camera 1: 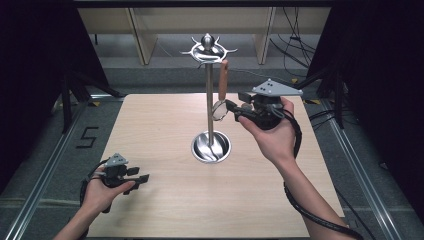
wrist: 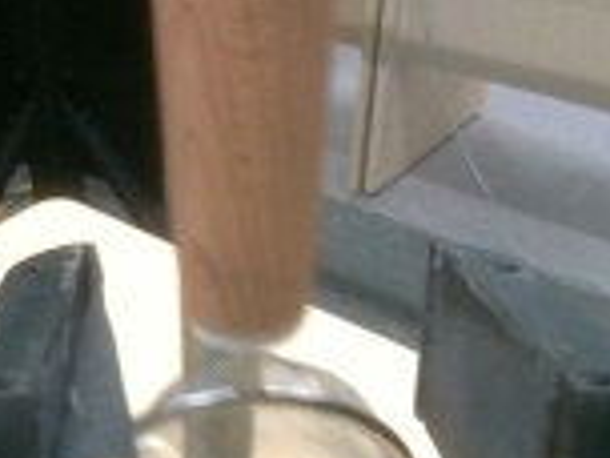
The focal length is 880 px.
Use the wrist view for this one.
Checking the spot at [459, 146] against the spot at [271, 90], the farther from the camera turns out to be the spot at [459, 146].
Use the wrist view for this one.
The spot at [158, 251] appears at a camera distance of 0.62 m.
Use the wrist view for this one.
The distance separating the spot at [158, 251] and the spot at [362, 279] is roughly 1.22 m.
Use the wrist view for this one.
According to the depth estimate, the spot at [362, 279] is 1.81 m from the camera.
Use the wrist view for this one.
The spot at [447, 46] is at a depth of 1.77 m.
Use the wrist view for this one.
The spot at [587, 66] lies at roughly 1.65 m from the camera.
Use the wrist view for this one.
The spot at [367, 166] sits 2.00 m from the camera.
